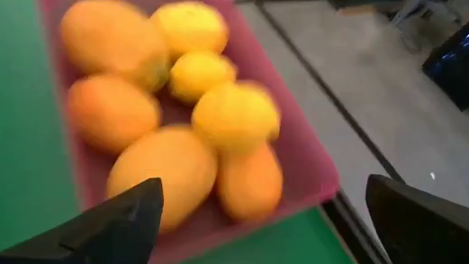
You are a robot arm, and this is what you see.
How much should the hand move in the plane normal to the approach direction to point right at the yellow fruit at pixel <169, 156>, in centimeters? left 5.2, then down 2.1
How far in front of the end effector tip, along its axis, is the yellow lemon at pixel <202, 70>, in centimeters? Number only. 18.9
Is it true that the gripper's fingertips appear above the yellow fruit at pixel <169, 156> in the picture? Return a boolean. false
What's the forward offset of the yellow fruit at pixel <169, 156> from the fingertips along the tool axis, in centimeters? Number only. 8.4
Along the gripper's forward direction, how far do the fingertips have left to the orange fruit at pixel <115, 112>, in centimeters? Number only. 11.4
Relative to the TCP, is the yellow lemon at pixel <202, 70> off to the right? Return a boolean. false
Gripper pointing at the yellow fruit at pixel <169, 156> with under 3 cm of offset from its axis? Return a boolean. false
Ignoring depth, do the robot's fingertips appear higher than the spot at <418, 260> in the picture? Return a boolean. true
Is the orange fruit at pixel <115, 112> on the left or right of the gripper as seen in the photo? left
